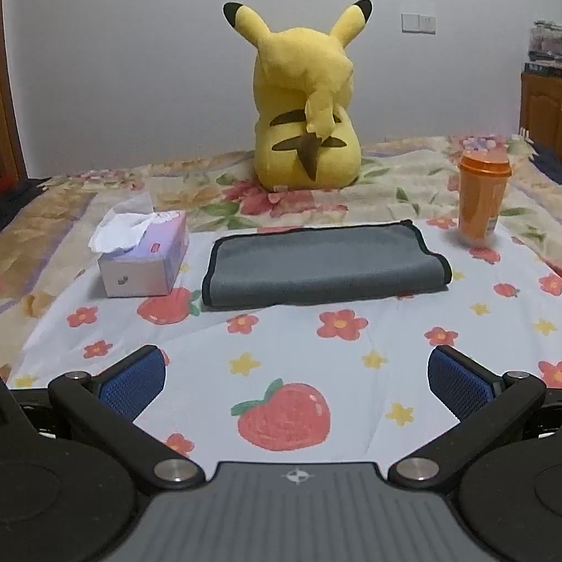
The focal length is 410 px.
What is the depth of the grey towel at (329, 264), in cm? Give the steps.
Physical size ≈ 29.8 cm
Opposite edges: (205, 274), (443, 256)
Size in pixels = sqrt((443 - 205)^2 + (274 - 256)^2) = 239 px
Depth = focal length * physical size / size in pixels = 410 * 29.8 / 239 = 51.1 cm
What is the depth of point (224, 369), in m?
0.376
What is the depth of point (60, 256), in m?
0.613
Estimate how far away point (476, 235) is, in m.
0.575
